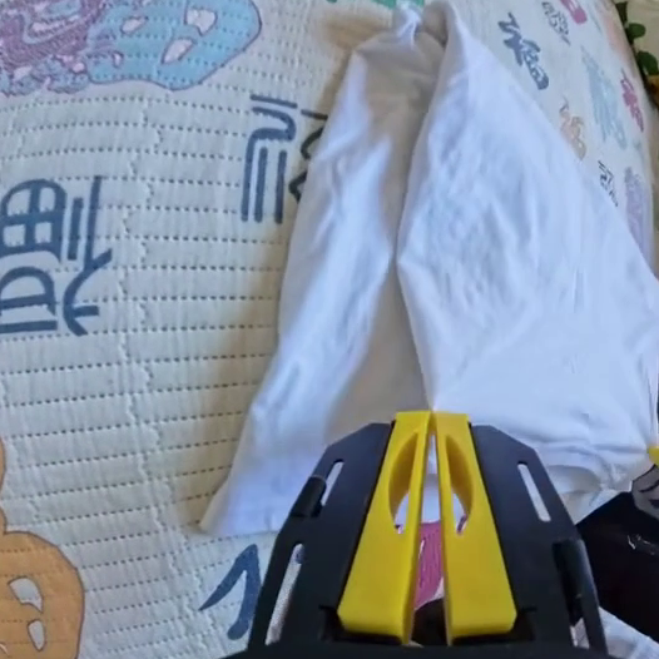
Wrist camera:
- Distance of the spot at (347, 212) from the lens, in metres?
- 0.192 metres
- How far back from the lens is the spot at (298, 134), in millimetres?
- 190 millimetres
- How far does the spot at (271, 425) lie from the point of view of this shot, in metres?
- 0.174 metres
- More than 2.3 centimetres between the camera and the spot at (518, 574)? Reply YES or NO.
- YES
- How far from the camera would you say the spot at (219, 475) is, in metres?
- 0.178 metres
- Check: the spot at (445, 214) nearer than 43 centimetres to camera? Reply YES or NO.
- YES
